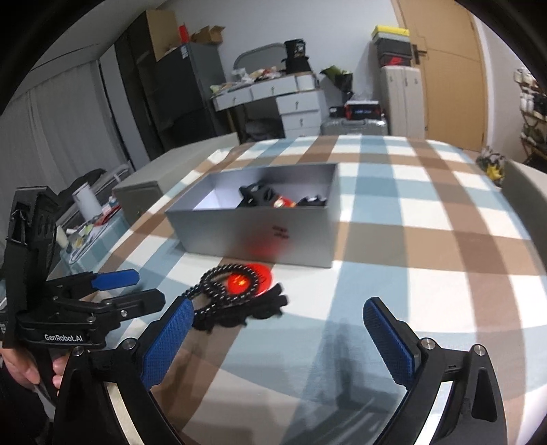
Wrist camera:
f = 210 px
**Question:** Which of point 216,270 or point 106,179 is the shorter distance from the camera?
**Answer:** Point 216,270, it seems.

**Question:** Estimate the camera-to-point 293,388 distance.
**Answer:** Roughly 0.113 meters.

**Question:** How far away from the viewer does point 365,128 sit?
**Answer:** 1.169 meters from the camera.

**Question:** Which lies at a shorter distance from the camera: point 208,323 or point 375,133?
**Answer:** Should be point 208,323.

